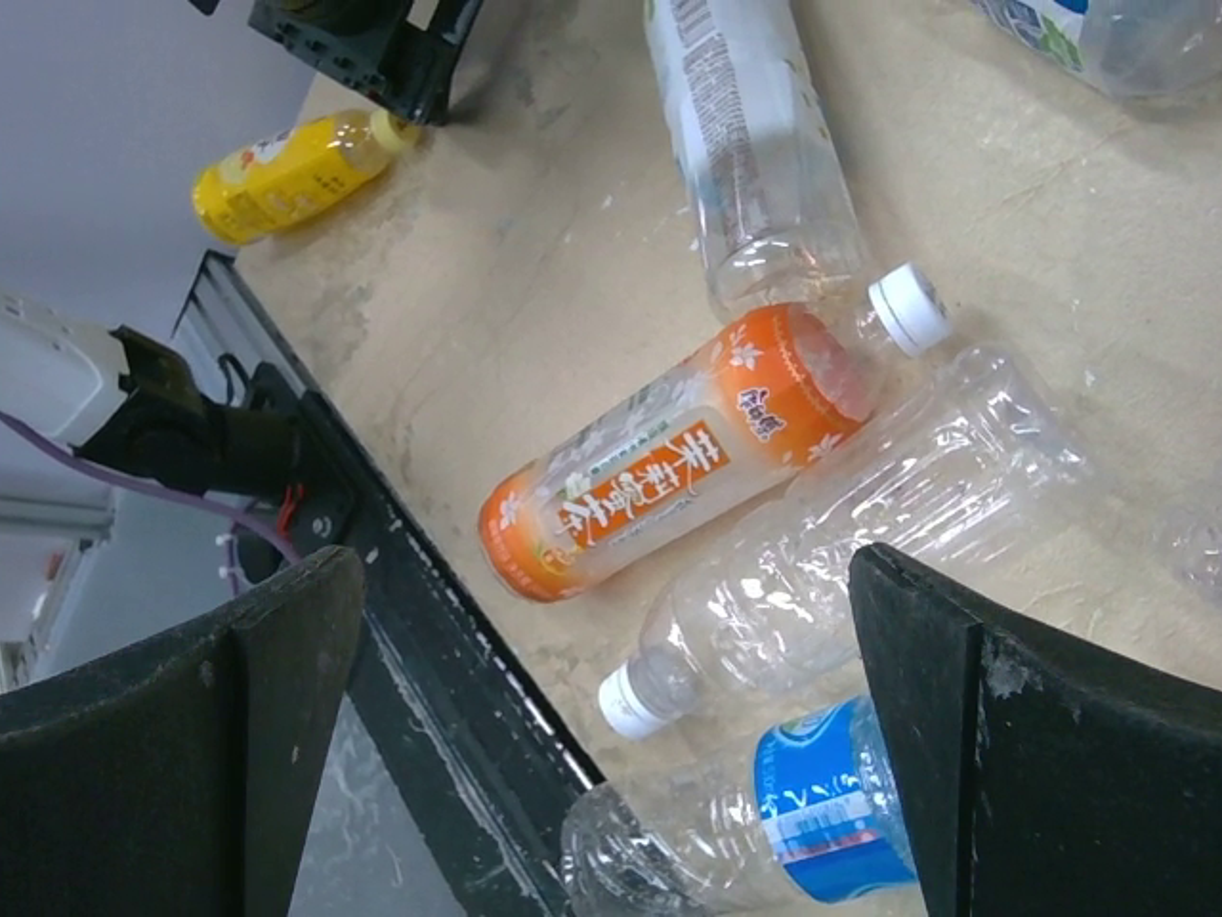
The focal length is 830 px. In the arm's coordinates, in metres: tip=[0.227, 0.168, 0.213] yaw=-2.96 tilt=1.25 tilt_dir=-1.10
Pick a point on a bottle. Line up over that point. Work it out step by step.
Bottle: pixel (774, 390)
Spot straight below the gripper: (976, 614)
Error right in the picture ≈ -0.041 m
Error up in the picture ≈ 0.078 m
Picture right, in the arm's axes = (cos(yaw), sin(yaw)) = (cos(-2.96), sin(-2.96)) = (-0.984, -0.181)
Picture up, in the arm's axes = (-sin(yaw), cos(yaw)) = (0.181, -0.984)
Move = error right × picture right + error up × picture up = -0.041 × (-0.984, -0.181) + 0.078 × (0.181, -0.984) = (0.054, -0.069) m
Target = tip + move = (0.227, 0.168) + (0.054, -0.069) = (0.281, 0.099) m
Distance to move = √(0.054² + (-0.069)²) = 0.088 m
Lined up already (within 0.02 m)? 0.088 ≥ 0.02, so no
